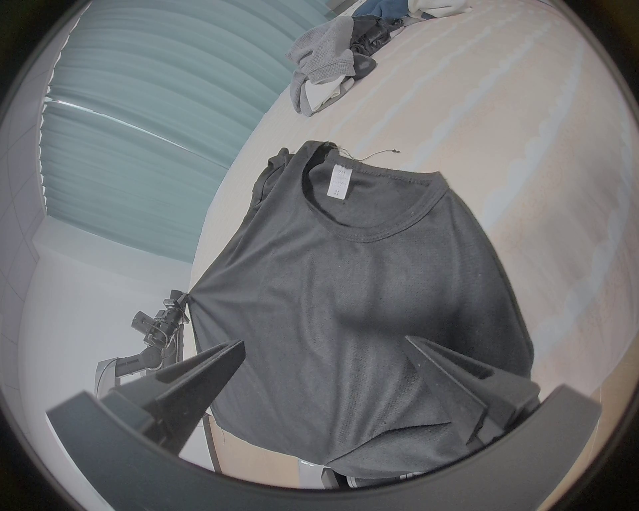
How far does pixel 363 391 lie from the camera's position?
0.344 feet

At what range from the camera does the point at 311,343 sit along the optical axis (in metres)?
0.152

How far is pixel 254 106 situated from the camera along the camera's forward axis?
3.442 feet

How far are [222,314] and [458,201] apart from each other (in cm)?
38.6

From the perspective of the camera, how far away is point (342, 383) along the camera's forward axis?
118mm

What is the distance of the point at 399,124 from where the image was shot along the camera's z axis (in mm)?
144

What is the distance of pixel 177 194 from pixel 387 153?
2.041 meters

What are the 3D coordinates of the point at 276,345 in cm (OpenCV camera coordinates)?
(-4.9, 10.4, 18.5)

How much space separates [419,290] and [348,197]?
111mm

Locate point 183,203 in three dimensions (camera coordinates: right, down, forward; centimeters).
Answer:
(-144.5, -56.5, 151.2)

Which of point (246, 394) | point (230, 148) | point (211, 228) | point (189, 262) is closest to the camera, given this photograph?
point (246, 394)

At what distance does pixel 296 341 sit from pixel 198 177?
1.849 m

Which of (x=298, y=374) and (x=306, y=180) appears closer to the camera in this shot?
(x=298, y=374)

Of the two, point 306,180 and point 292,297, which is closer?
point 292,297

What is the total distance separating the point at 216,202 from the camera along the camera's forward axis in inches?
39.98

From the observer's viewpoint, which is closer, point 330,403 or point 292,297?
point 330,403

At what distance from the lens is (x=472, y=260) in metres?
0.082

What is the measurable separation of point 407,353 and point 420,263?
5.8cm

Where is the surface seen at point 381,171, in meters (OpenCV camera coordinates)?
(0.059, -0.079, 0.147)

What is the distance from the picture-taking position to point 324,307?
0.153 m

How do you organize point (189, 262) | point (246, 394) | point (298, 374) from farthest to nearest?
point (189, 262) → point (246, 394) → point (298, 374)

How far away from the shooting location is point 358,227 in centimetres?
15.0

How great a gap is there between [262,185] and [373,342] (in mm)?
341
